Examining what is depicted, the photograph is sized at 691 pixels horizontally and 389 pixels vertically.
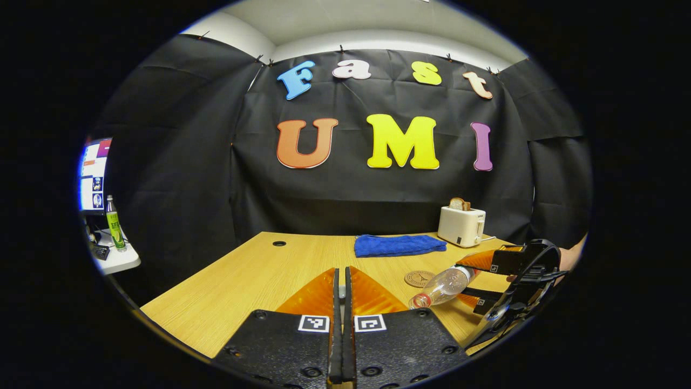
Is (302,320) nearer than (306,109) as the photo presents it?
Yes

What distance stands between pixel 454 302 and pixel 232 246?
0.880m

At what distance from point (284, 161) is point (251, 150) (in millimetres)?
194

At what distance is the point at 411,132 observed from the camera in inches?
26.59

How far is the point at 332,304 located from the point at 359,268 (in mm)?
367

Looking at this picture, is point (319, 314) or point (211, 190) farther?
point (211, 190)

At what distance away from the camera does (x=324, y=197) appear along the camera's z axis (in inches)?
27.58

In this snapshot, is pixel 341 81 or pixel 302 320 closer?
pixel 302 320

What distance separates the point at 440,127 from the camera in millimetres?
659

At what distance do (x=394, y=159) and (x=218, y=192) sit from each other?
807 mm

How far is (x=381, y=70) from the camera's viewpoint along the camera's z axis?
0.679m

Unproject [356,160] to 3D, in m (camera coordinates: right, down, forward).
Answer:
(0.050, -0.173, 0.703)

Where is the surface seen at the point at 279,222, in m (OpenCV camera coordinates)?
(-0.296, 0.137, 0.732)

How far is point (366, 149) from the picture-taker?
0.700 metres

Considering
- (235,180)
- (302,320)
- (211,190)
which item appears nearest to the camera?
(302,320)

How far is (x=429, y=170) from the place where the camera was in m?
0.677

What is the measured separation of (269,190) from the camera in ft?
2.353

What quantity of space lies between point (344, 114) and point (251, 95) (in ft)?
1.961

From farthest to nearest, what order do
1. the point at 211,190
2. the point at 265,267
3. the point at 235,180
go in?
1. the point at 235,180
2. the point at 211,190
3. the point at 265,267

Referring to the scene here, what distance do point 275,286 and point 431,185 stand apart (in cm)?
70.9

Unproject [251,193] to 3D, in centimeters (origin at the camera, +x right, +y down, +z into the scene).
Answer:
(-44.9, -1.8, 73.5)

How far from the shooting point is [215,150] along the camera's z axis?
0.594 metres

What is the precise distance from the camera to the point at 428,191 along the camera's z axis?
0.679 meters
